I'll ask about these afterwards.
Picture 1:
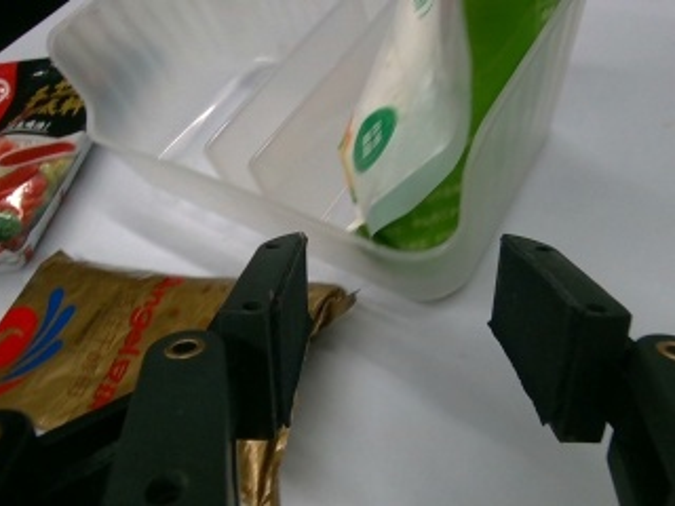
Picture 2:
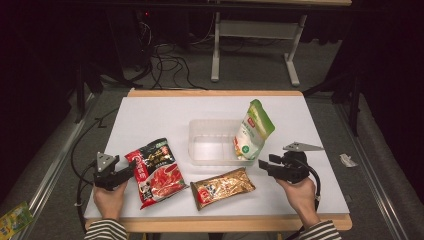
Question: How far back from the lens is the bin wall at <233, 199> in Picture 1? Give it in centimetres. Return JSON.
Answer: {"answer_cm": 21}

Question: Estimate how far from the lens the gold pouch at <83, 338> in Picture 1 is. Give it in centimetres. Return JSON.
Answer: {"answer_cm": 20}

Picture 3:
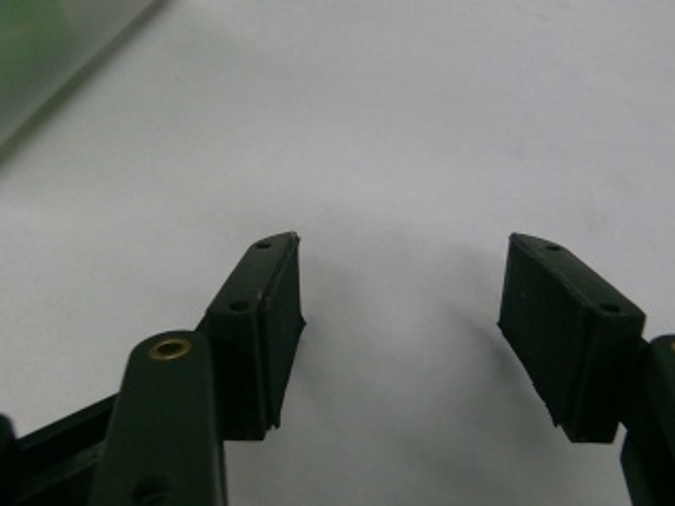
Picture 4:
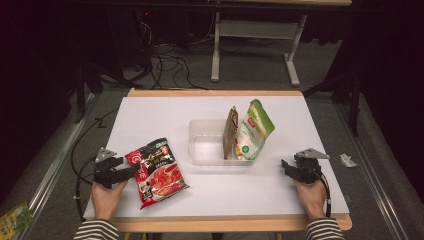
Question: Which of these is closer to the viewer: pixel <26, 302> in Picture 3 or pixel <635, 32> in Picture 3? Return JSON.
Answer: {"answer": "pixel <26, 302> in Picture 3"}

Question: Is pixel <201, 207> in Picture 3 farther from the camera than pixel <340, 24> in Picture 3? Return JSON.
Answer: {"answer": false}

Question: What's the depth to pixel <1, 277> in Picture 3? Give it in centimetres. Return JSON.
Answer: {"answer_cm": 12}

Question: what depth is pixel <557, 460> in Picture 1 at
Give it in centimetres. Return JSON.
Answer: {"answer_cm": 15}

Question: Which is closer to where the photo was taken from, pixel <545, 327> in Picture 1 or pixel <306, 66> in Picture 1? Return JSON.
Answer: {"answer": "pixel <545, 327> in Picture 1"}

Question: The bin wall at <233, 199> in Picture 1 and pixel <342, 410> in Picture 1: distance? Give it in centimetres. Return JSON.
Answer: {"answer_cm": 11}

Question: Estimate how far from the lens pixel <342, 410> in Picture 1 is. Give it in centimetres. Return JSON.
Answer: {"answer_cm": 18}

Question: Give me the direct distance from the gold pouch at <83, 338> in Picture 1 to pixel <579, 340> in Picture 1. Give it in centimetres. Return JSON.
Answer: {"answer_cm": 20}

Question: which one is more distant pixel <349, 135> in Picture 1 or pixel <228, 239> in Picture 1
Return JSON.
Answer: {"answer": "pixel <228, 239> in Picture 1"}

